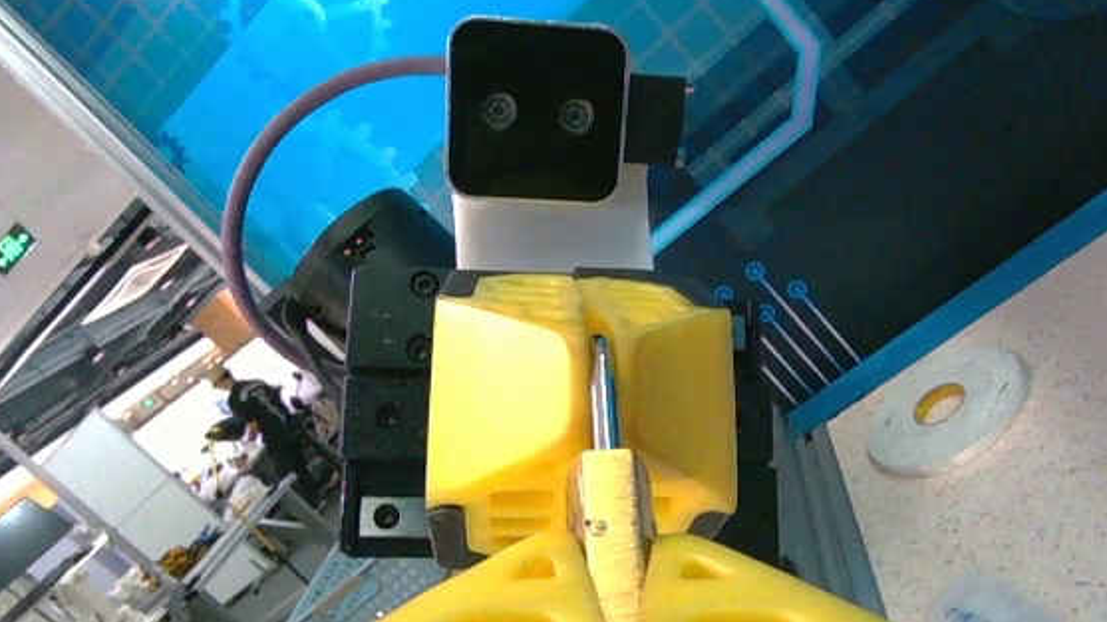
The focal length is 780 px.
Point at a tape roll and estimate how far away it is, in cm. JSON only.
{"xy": [952, 408], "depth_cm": 56.0}
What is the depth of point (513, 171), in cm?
18.5
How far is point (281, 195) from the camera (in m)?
0.733
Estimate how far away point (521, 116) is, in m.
0.183
